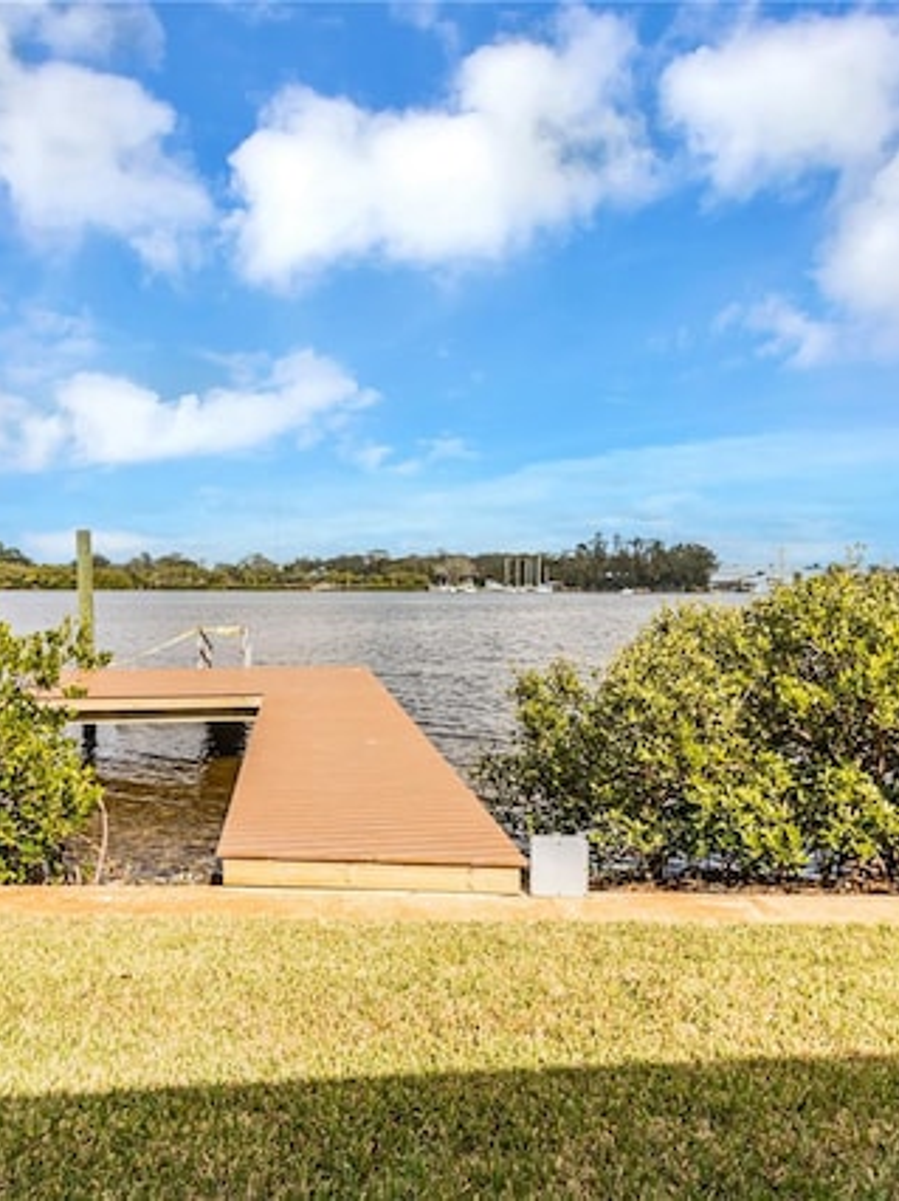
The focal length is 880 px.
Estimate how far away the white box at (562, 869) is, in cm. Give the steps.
Edge pixels: (558, 833), (558, 897)
True size ≈ 30.6 cm
Size in pixels = 897 - 833 = 64 px
Depth = focal length × true size / size in pixels = 880 × 30.6 / 64 = 420.8 cm
